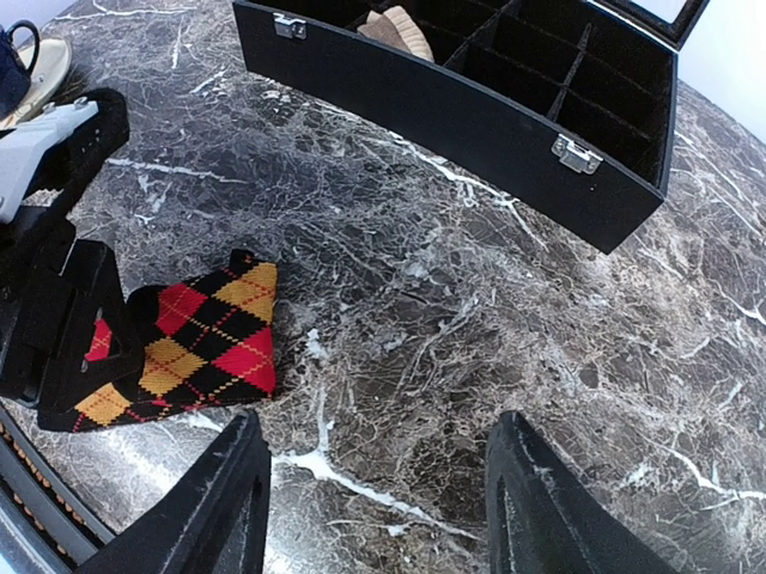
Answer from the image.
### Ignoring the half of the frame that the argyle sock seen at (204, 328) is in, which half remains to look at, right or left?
right

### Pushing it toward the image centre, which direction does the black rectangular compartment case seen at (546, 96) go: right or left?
left

